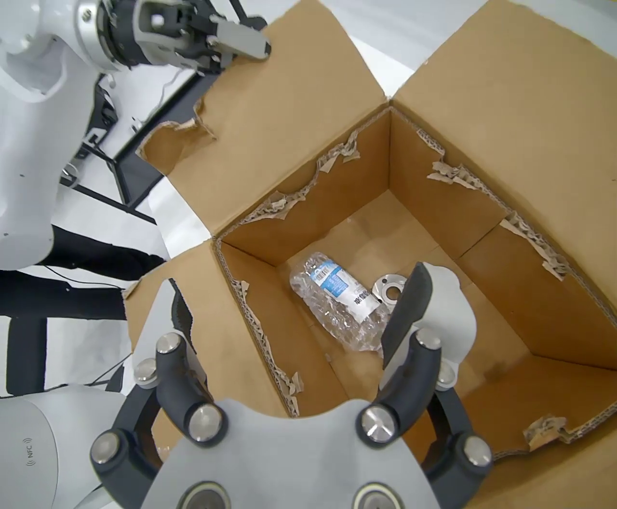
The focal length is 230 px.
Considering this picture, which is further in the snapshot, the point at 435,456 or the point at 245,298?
the point at 245,298

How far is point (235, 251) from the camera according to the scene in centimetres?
28.7

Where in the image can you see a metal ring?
[389, 290]

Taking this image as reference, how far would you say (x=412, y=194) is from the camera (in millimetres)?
306

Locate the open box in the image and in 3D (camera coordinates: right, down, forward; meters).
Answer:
[338, 193], at (0.046, -0.076, 0.308)

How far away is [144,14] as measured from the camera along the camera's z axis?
185 millimetres

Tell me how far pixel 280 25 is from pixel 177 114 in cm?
85.7

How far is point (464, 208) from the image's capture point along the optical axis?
0.225 meters

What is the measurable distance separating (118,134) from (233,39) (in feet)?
6.611

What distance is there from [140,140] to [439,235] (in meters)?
1.144

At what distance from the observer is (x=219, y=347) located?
21.5 centimetres

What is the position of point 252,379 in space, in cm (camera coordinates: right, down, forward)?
(-4.3, 10.8, 20.1)

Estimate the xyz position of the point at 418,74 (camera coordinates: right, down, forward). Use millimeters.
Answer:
(109, -167, 211)

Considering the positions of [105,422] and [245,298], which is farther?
[105,422]

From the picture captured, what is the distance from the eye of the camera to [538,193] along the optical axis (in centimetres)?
15.8

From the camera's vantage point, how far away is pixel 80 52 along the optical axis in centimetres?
20.8

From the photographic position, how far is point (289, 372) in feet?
0.706

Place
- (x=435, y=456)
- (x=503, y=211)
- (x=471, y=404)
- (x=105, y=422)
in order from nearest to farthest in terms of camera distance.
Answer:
(x=435, y=456) → (x=503, y=211) → (x=471, y=404) → (x=105, y=422)

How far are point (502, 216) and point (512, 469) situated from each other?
185 millimetres

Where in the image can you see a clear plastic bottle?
[338, 303]
